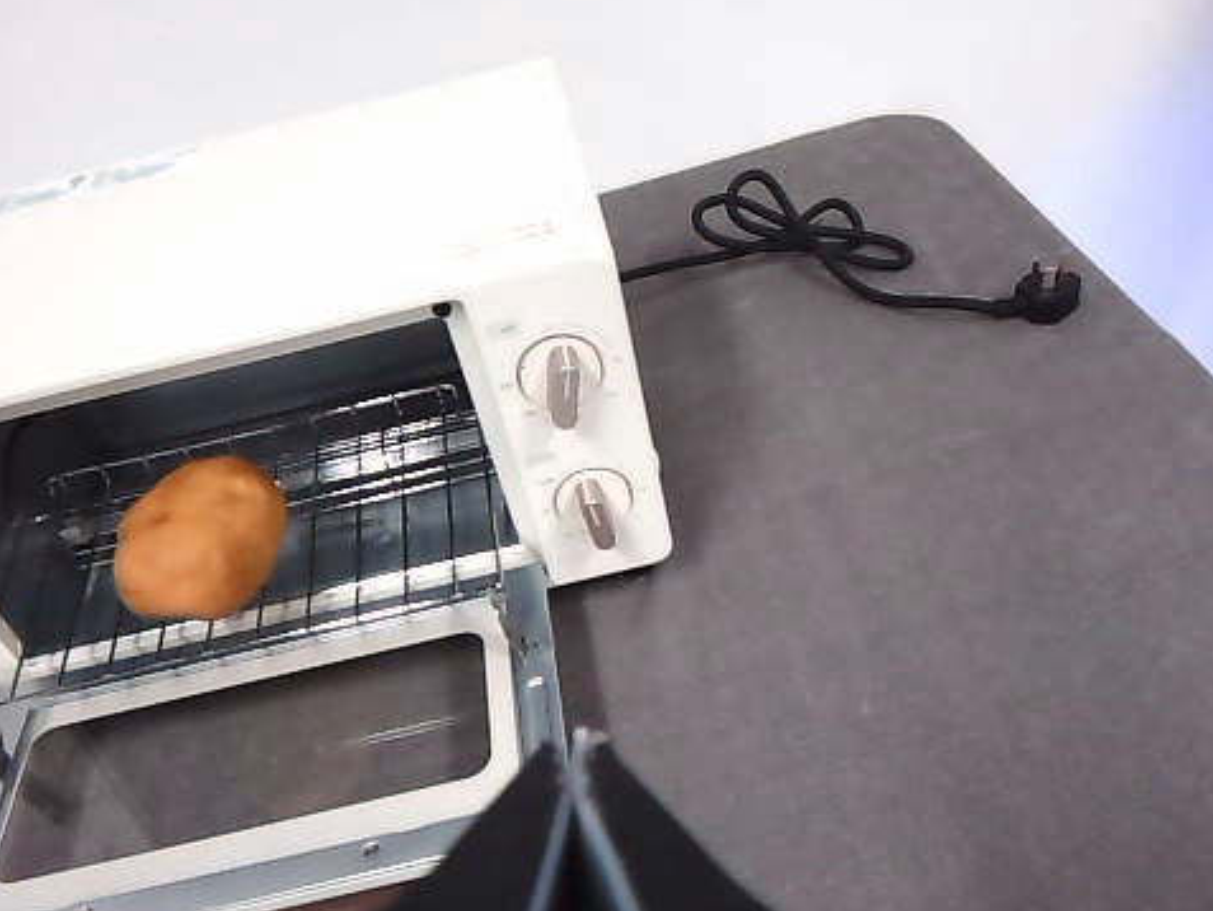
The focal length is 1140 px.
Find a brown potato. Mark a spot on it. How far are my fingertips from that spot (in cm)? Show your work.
Where the fingertips would meet: at (581, 767), depth ≈ 13.4 cm
Brown potato: at (197, 543), depth ≈ 49.4 cm
Forward = object depth - fingertip depth = 49.4 - 13.4 = 36.0 cm
Right of the fingertips ≈ -16.6 cm
Down from the fingertips ≈ -2.7 cm
Straight-line distance = √(forward² + right² + down²) = √(36.0² + (-16.6)² + (-2.7)²) = 39.7 cm
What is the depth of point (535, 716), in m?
0.54
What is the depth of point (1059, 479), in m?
0.60
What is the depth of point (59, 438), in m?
0.65
